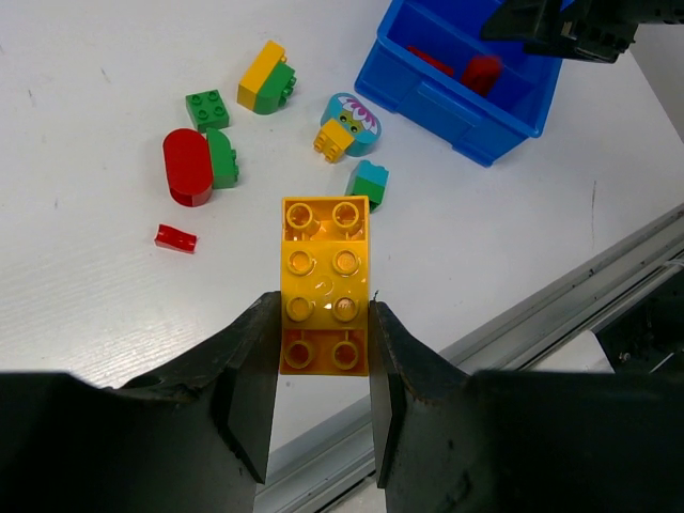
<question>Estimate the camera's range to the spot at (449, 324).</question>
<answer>Roughly 442 millimeters.</answer>
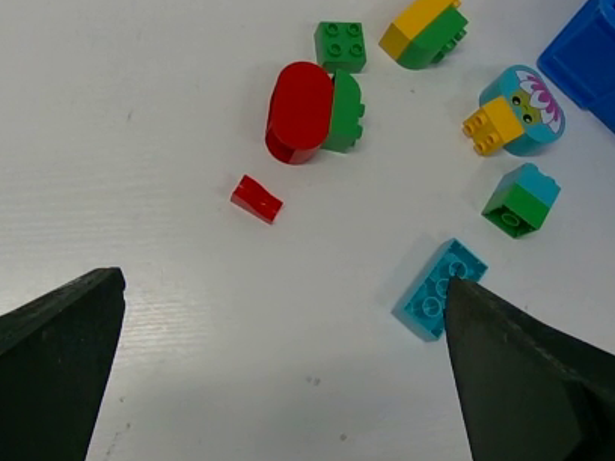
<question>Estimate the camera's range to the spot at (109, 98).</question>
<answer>Roughly 392 millimeters.</answer>
